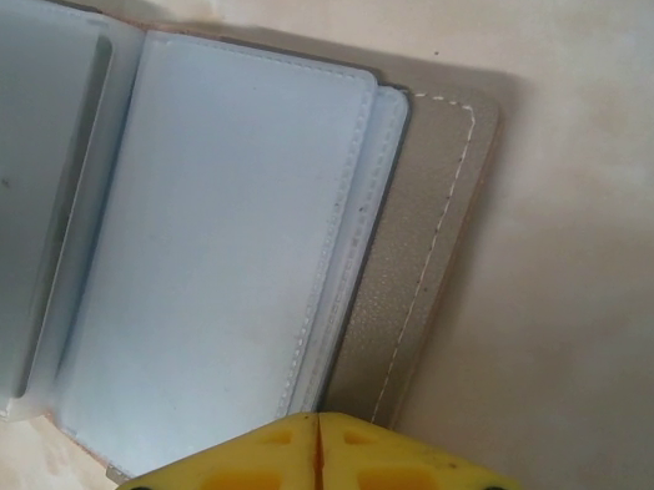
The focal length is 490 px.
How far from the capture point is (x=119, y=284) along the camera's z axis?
105 mm

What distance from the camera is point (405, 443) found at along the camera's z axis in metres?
0.076

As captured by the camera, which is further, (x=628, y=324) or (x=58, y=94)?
(x=58, y=94)

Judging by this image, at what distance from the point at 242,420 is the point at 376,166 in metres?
0.054

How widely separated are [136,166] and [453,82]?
2.59 inches

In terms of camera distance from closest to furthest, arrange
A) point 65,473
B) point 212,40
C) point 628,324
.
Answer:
point 628,324 < point 212,40 < point 65,473

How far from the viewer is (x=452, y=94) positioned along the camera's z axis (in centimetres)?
8.6

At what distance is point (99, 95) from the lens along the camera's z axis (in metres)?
0.102

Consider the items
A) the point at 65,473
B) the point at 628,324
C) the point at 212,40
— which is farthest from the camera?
the point at 65,473

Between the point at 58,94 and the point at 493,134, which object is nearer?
the point at 493,134

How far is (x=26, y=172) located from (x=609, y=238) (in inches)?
4.55

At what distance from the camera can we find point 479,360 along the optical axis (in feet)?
0.277

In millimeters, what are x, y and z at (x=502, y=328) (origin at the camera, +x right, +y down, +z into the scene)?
(30, 14, 83)

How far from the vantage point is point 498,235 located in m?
0.083

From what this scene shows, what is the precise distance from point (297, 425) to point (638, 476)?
5.3 cm

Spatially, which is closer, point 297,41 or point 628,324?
point 628,324

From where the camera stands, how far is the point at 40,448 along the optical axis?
0.428ft

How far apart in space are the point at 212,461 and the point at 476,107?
0.071 meters

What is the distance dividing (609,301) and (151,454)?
9.3 centimetres

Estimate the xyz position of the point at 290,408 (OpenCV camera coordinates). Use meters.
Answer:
(-0.007, 0.031, 0.091)

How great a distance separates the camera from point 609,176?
3.02 inches

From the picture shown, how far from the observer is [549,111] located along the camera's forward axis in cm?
8.0

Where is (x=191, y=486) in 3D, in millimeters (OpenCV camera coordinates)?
(-18, 32, 64)
